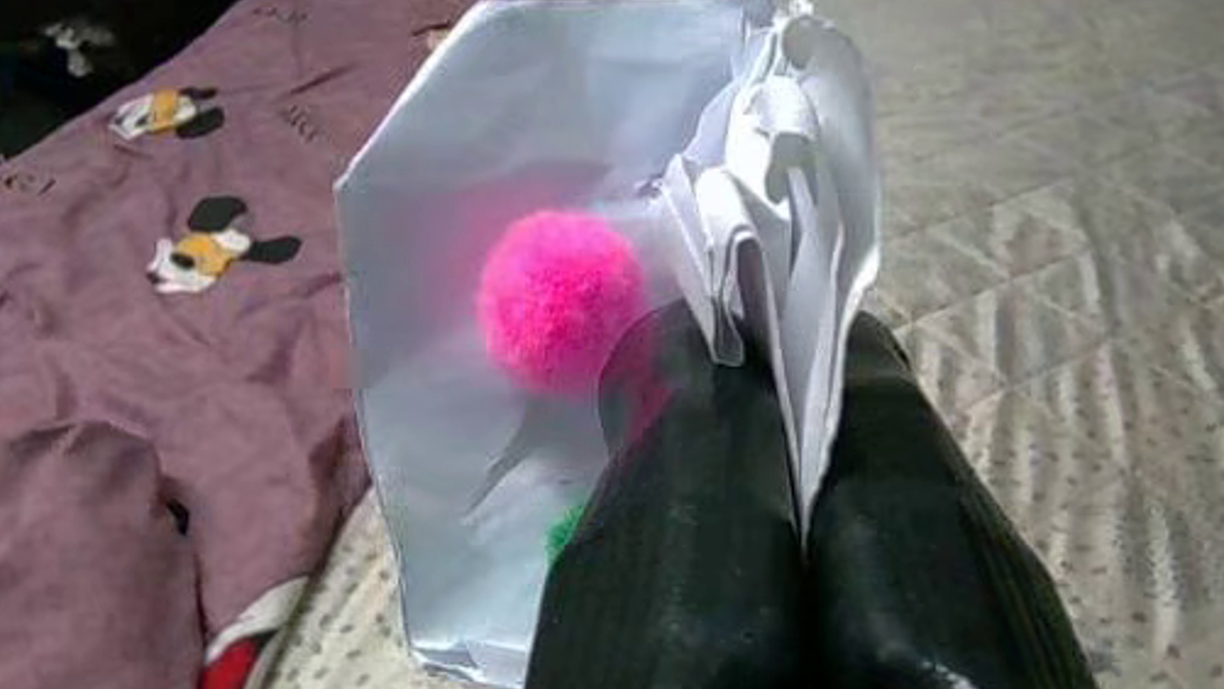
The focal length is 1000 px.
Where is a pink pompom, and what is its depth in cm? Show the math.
Position in the image: (555, 294)
Endpoints: (507, 368), (607, 223)
Size in pixels = √((607 - 507)² + (368 - 223)²) = 176 px
Physical size ≈ 2.0 cm
Depth = focal length × physical size / size in pixels = 1000 × 2.0 / 176 = 11.4 cm
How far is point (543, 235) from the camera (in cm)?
11.2
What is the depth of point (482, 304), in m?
0.112
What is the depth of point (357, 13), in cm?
124.8
